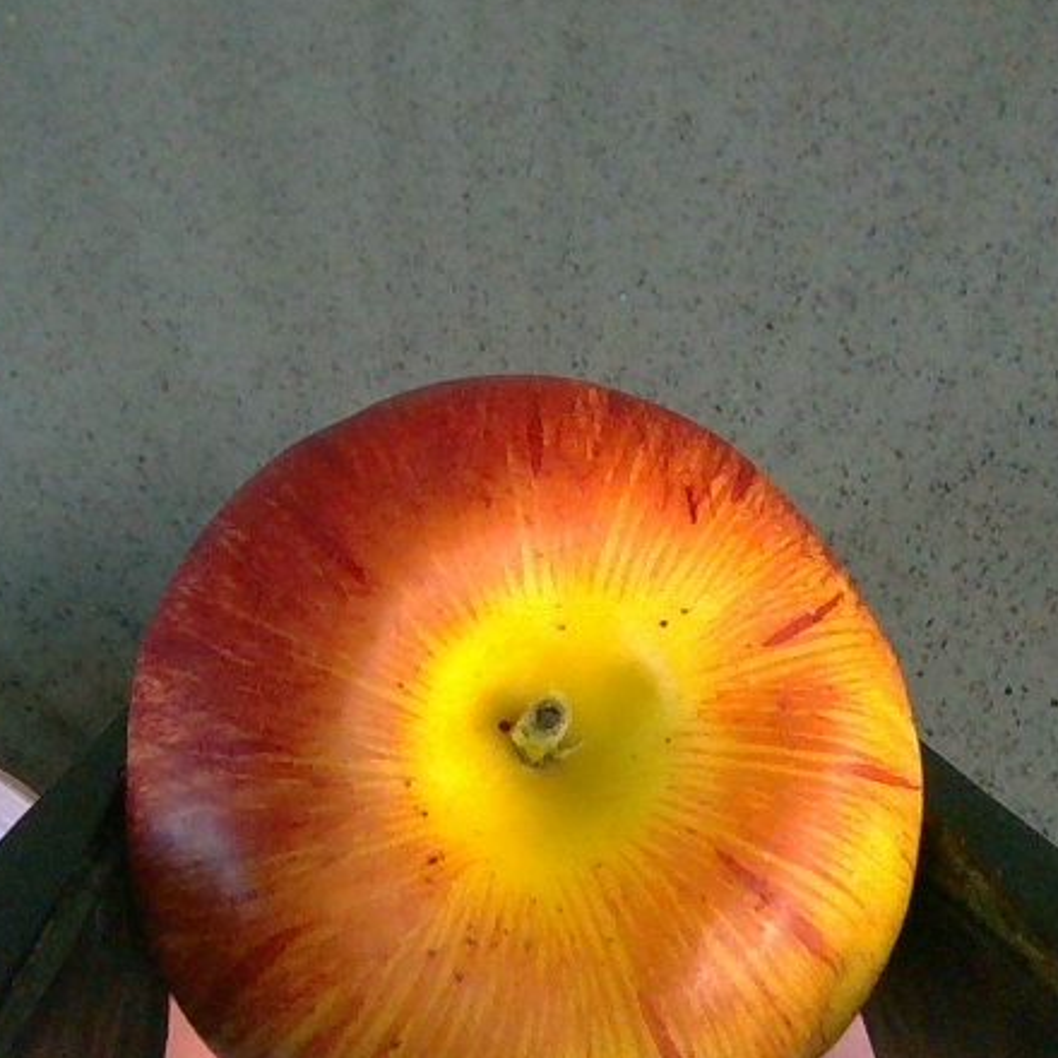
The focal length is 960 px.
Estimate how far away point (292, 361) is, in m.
0.308
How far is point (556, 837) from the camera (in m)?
0.070
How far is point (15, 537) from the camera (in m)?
0.282
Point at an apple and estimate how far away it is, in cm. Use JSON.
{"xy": [525, 739], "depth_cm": 7.3}
